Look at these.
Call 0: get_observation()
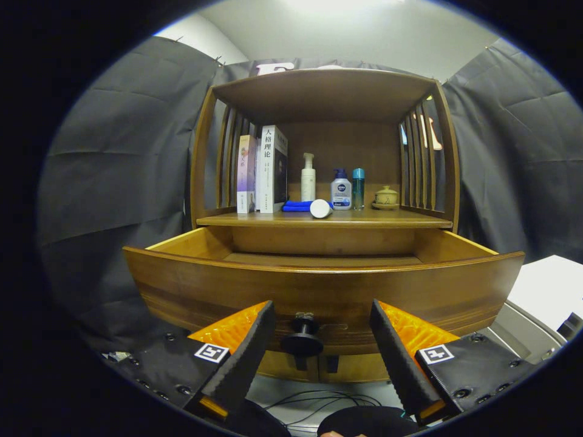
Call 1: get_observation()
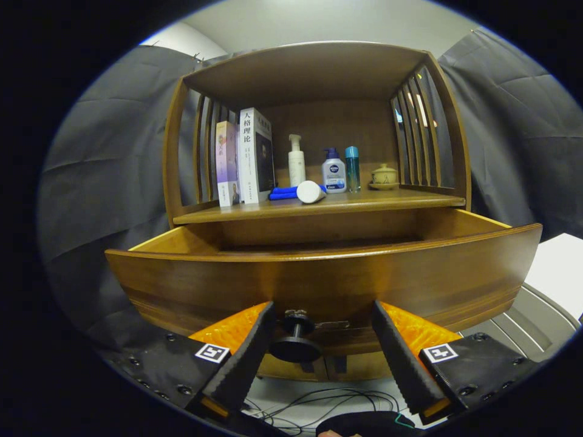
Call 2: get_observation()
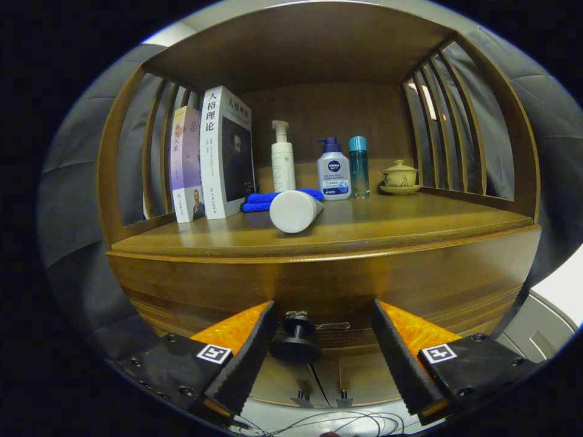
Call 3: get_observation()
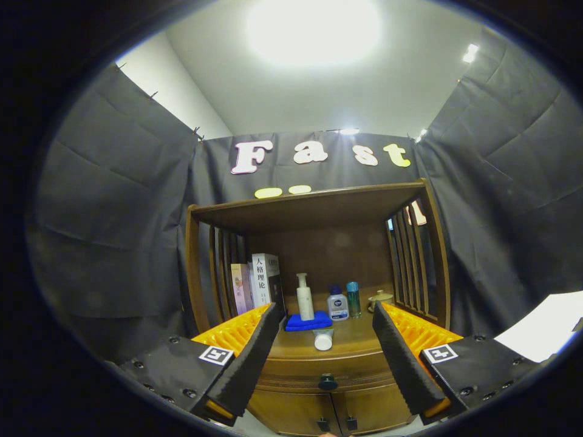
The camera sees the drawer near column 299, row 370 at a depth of 288 mm.
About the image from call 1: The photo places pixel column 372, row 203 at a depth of 265 mm.
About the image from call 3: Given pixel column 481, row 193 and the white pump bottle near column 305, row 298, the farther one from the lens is pixel column 481, row 193.
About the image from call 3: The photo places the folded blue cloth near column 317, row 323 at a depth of 494 mm.
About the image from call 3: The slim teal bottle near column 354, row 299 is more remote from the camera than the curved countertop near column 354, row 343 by 189 mm.
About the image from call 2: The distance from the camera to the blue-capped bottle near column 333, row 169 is 351 mm.
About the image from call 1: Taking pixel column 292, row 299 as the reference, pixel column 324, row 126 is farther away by 441 mm.
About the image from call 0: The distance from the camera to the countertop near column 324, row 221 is 352 mm.
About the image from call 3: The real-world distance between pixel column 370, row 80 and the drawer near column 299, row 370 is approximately 2108 mm.
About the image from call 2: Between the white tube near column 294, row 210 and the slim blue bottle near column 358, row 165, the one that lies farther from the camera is the slim blue bottle.
